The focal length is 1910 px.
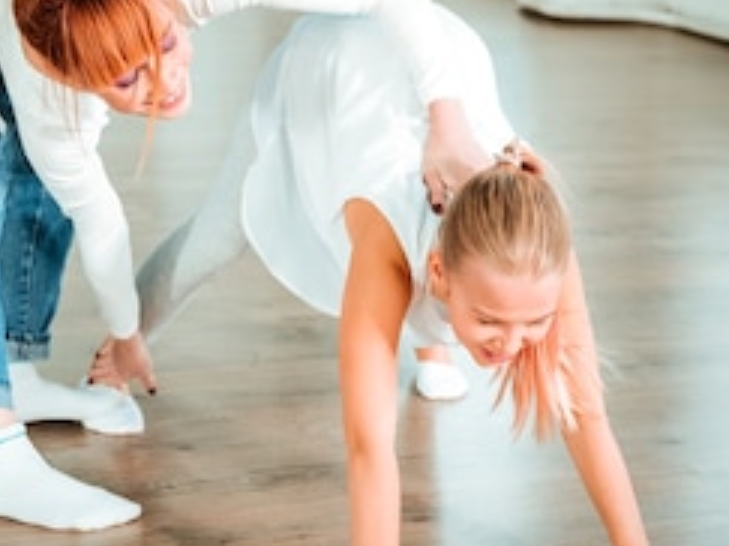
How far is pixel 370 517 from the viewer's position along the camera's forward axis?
6.41 feet

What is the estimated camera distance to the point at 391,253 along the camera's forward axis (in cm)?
199

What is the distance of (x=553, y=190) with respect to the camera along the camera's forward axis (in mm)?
1815

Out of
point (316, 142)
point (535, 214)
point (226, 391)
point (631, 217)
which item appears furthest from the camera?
point (631, 217)

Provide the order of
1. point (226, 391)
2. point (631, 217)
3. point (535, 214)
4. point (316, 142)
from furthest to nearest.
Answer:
point (631, 217)
point (226, 391)
point (316, 142)
point (535, 214)

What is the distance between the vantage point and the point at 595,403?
200 centimetres

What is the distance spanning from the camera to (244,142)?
246cm

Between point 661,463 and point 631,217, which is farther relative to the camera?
point 631,217

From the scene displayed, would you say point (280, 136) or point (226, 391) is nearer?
point (280, 136)

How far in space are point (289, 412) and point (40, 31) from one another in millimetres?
1005

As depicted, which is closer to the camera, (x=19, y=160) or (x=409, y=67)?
(x=409, y=67)

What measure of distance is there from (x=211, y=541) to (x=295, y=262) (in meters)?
0.35

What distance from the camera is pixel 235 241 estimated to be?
253 centimetres

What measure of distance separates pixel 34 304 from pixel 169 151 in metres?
1.98

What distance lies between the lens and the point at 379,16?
2000mm

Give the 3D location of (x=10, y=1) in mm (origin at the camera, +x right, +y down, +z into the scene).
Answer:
(-364, -279, 1975)

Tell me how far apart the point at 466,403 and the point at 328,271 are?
576 millimetres

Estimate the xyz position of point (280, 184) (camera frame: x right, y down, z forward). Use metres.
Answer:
(-0.10, -0.11, 2.35)

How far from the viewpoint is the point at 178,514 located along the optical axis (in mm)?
2351

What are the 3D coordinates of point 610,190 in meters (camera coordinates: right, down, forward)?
(0.56, -0.19, 4.29)

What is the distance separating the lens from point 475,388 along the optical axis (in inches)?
114

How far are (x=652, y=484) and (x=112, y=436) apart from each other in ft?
2.42

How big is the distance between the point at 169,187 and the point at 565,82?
1.94m
